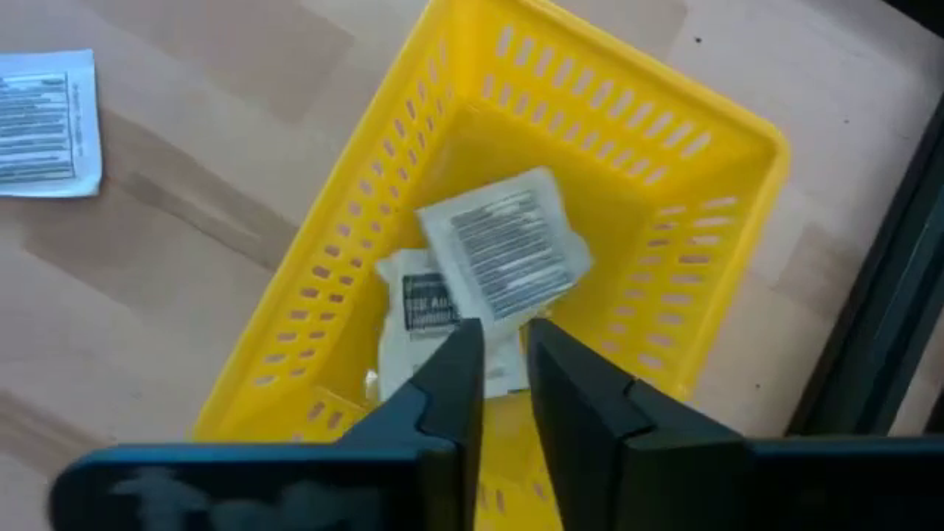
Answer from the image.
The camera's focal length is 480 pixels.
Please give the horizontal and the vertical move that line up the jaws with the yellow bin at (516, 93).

0.2 in right; 2.0 in up

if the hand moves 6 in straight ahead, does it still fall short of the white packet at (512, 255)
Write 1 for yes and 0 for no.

0

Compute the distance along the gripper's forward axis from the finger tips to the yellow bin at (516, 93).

about 3.4 in

